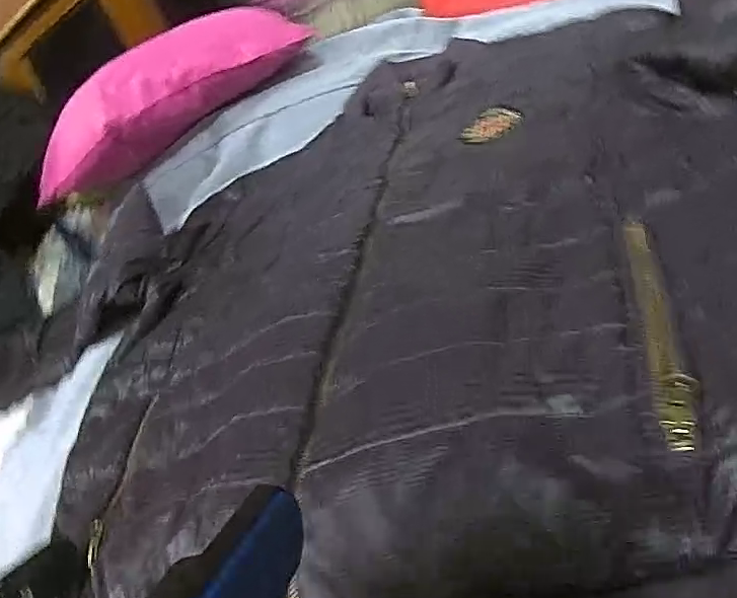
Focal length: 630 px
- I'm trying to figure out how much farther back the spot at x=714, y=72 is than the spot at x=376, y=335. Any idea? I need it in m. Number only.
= 0.043
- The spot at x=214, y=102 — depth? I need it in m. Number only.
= 0.790
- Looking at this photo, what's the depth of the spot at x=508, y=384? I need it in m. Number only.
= 0.202
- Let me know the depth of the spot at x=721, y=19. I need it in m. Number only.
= 0.324
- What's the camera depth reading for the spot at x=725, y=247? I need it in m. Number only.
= 0.196
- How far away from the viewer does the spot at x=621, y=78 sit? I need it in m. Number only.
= 0.337
